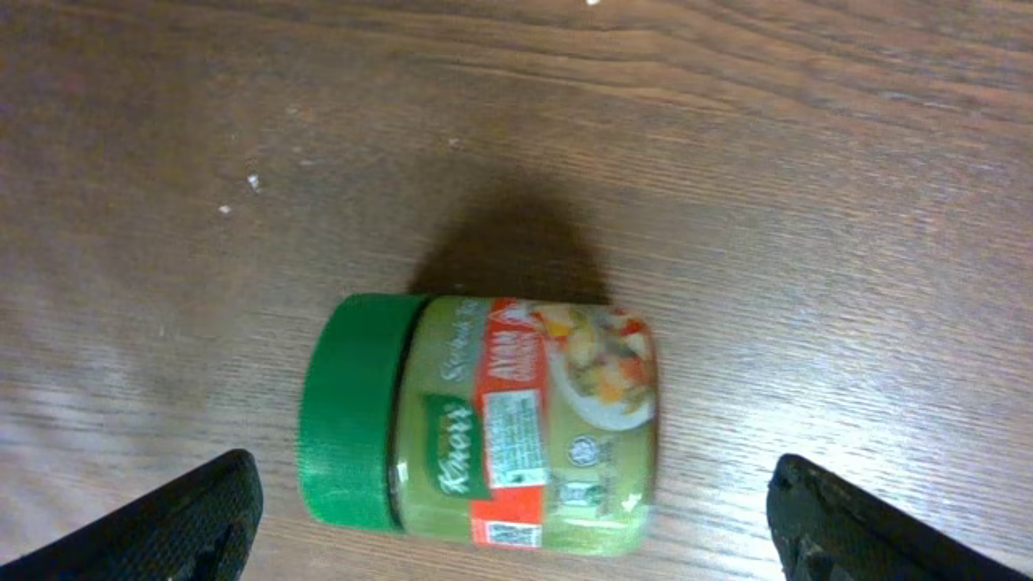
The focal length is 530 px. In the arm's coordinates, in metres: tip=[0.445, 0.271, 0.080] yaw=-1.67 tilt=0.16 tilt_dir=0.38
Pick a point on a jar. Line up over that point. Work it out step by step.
Jar: at (478, 434)
Spot straight below the gripper: (521, 402)
Gap right in the image ≈ -0.009 m
Gap up in the image ≈ -0.007 m
Image right, in the arm's axes = (cos(yaw), sin(yaw)) = (cos(-1.67), sin(-1.67)) = (-0.099, -0.995)
Image up, in the arm's axes = (-sin(yaw), cos(yaw)) = (0.995, -0.099)
Move = gap right × image right + gap up × image up = -0.009 × (-0.099, -0.995) + (-0.007) × (0.995, -0.099) = (-0.006, 0.010) m
Goal = tip + move = (0.445, 0.271) + (-0.006, 0.010) = (0.439, 0.281) m
Length of the move = √((-0.006)² + 0.010²) = 0.012 m
Lined up already (within 0.02 m)? 0.012 < 0.02, so yes
